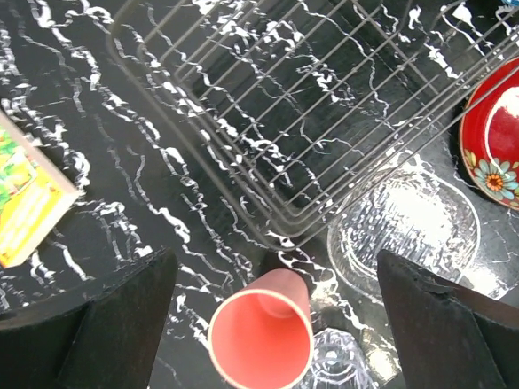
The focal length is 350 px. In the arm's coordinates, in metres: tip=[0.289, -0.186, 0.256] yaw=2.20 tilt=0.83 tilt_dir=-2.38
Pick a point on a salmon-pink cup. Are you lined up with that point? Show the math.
Salmon-pink cup: at (260, 330)
Where the gripper would land if lowered vertically: (311, 214)
Offset right in the picture ~ -0.049 m
Offset up in the picture ~ -0.124 m
Picture right, in the arm's axes = (cos(yaw), sin(yaw)) = (cos(2.20), sin(2.20)) = (-0.589, 0.808)
Picture up, in the arm's axes = (-sin(yaw), cos(yaw)) = (-0.808, -0.589)
Move = offset right * picture right + offset up * picture up = -0.049 * (-0.589, 0.808) + (-0.124) * (-0.808, -0.589) = (0.129, 0.033) m
New position = tip + move = (0.289, -0.186) + (0.129, 0.033) = (0.418, -0.153) m
Distance to move = sqrt(0.129**2 + 0.033**2) = 0.133 m
Lined up (within 0.02 m)? 0.133 >= 0.02, so no
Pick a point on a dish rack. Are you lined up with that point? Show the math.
Dish rack: at (295, 94)
Where the gripper would land if lowered vertically: (311, 214)
Offset right in the picture ~ -0.019 m
Offset up in the picture ~ 0.135 m
Picture right, in the arm's axes = (cos(yaw), sin(yaw)) = (cos(2.20), sin(2.20)) = (-0.589, 0.808)
Picture up, in the arm's axes = (-sin(yaw), cos(yaw)) = (-0.808, -0.589)
Move = offset right * picture right + offset up * picture up = -0.019 * (-0.589, 0.808) + 0.135 * (-0.808, -0.589) = (-0.098, -0.095) m
New position = tip + move = (0.289, -0.186) + (-0.098, -0.095) = (0.191, -0.281) m
Distance to move = sqrt((-0.098)**2 + (-0.095)**2) = 0.136 m
Lined up (within 0.02 m)? 0.136 >= 0.02, so no
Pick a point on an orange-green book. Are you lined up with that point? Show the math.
Orange-green book: at (35, 195)
Where the gripper would land if lowered vertically: (311, 214)
Offset right in the picture ~ -0.332 m
Offset up in the picture ~ 0.018 m
Picture right, in the arm's axes = (cos(yaw), sin(yaw)) = (cos(2.20), sin(2.20)) = (-0.589, 0.808)
Picture up, in the arm's axes = (-sin(yaw), cos(yaw)) = (-0.808, -0.589)
Move = offset right * picture right + offset up * picture up = -0.332 * (-0.589, 0.808) + 0.018 * (-0.808, -0.589) = (0.181, -0.279) m
New position = tip + move = (0.289, -0.186) + (0.181, -0.279) = (0.470, -0.465) m
Distance to move = sqrt(0.181**2 + (-0.279)**2) = 0.333 m
Lined up (within 0.02 m)? 0.333 >= 0.02, so no
